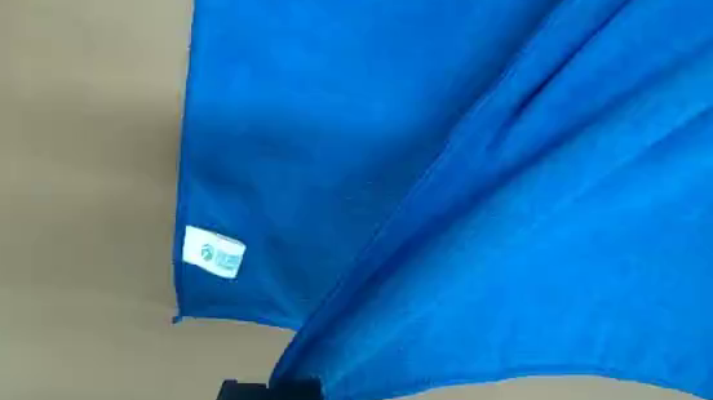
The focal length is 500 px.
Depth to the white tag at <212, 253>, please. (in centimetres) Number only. 28.2
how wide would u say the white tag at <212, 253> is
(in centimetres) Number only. 2.2
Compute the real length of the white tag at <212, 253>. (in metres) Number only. 0.033
